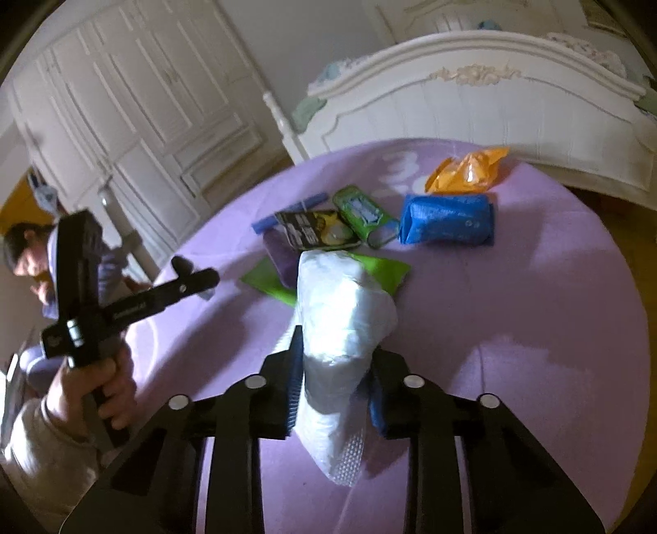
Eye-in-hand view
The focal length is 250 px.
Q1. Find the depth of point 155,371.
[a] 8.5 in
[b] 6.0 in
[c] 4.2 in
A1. [a] 8.5 in

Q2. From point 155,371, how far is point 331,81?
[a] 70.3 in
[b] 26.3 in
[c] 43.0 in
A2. [c] 43.0 in

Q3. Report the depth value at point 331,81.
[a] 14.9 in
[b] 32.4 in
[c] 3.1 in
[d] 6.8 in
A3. [b] 32.4 in

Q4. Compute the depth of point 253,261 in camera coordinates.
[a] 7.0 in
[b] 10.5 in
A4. [b] 10.5 in

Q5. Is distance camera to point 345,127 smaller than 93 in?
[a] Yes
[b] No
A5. [a] Yes

